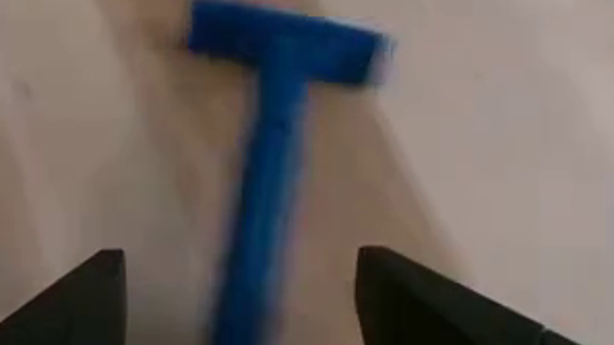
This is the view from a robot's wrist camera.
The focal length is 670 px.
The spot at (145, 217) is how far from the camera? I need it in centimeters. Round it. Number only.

12

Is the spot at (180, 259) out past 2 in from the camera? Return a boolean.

true

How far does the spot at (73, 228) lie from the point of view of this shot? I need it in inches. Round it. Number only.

5

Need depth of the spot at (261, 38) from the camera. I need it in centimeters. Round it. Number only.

14

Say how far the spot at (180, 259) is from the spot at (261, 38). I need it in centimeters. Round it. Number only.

5

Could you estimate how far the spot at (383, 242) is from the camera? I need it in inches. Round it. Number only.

5

